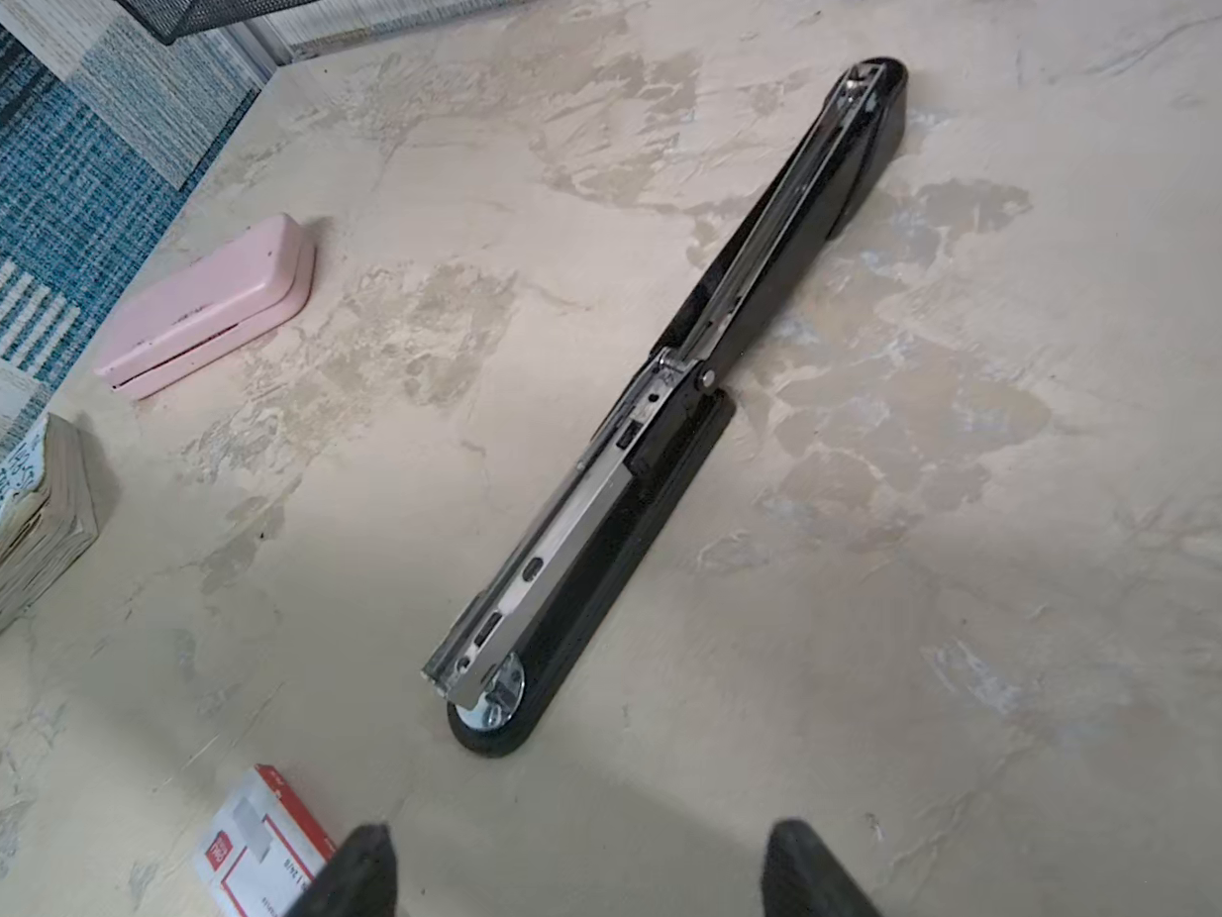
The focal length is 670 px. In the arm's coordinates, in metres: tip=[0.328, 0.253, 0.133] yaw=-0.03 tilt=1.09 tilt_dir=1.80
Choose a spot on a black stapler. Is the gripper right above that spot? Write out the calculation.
Black stapler: pixel (625, 481)
Going straight down, the gripper lands at: (755, 903)
Error right in the picture ≈ -0.023 m
Error up in the picture ≈ 0.118 m
Picture right, in the arm's axes = (cos(yaw), sin(yaw)) = (cos(-0.03), sin(-0.03)) = (1.000, -0.030)
Picture up, in the arm's axes = (-sin(yaw), cos(yaw)) = (0.030, 1.000)
Move = error right * picture right + error up * picture up = -0.023 * (1.000, -0.030) + 0.118 * (0.030, 1.000) = (-0.019, 0.119) m
New position = tip + move = (0.328, 0.253) + (-0.019, 0.119) = (0.309, 0.372) m
Distance to move = sqrt((-0.019)^2 + 0.119^2) = 0.121 m
Lined up (within 0.02 m)? 0.121 >= 0.02, so no
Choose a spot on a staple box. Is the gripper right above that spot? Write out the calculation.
Staple box: pixel (256, 858)
Going straight down, the gripper lands at: (755, 903)
Error right in the picture ≈ -0.179 m
Error up in the picture ≈ 0.016 m
Picture right, in the arm's axes = (cos(yaw), sin(yaw)) = (cos(-0.03), sin(-0.03)) = (1.000, -0.030)
Picture up, in the arm's axes = (-sin(yaw), cos(yaw)) = (0.030, 1.000)
Move = error right * picture right + error up * picture up = -0.179 * (1.000, -0.030) + 0.016 * (0.030, 1.000) = (-0.179, 0.021) m
New position = tip + move = (0.328, 0.253) + (-0.179, 0.021) = (0.149, 0.274) m
Distance to move = sqrt((-0.179)^2 + 0.021^2) = 0.180 m
Lined up (within 0.02 m)? 0.180 >= 0.02, so no
